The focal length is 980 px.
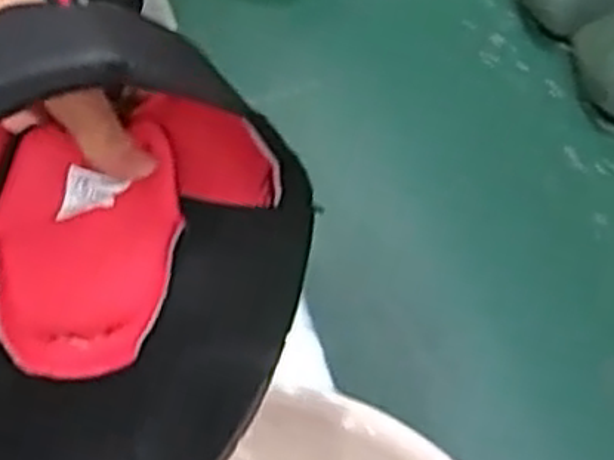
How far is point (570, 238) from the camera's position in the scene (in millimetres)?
751

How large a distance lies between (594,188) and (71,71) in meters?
0.535

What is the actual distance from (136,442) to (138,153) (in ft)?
0.437

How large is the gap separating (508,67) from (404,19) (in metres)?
0.096

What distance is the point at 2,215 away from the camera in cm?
38.6

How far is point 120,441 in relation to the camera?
1.448 ft

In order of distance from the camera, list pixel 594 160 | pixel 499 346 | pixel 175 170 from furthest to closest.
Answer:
pixel 594 160 → pixel 499 346 → pixel 175 170

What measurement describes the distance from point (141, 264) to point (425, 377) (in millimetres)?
320

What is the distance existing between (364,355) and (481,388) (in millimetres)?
82

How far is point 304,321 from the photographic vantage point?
0.681 meters

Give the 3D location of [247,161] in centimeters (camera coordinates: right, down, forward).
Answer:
(-2.5, -2.8, 40.5)

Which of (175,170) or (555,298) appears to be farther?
(555,298)

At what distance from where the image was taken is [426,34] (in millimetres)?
843

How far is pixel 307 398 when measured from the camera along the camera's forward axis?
0.516 meters

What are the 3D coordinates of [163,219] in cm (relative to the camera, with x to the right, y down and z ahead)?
(-6.2, -0.4, 41.9)

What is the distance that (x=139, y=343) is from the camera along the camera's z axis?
430 millimetres

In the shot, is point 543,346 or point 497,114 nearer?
point 543,346

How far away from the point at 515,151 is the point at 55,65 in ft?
1.715

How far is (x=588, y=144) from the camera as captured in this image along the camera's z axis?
0.795m

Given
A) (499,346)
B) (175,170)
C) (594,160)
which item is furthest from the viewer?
(594,160)

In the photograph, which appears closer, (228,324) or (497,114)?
(228,324)

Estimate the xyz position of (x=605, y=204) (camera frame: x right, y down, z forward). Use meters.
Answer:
(0.226, -0.019, 0.766)

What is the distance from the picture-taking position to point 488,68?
82.9 cm
